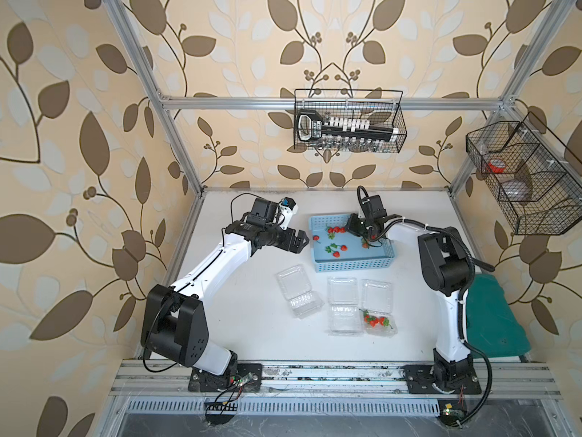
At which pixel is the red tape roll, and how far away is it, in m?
(495, 166), 0.829 m
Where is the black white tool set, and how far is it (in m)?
(326, 132), 0.874 m
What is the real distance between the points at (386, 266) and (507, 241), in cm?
43.6
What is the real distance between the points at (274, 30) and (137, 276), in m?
0.861
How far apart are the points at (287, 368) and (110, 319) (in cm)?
50.3
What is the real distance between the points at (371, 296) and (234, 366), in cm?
47.9
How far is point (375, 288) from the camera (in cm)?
92.2
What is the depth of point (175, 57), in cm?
85.1
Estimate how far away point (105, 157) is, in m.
0.734
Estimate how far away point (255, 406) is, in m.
0.720
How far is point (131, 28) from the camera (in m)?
0.790
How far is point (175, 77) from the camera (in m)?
0.894
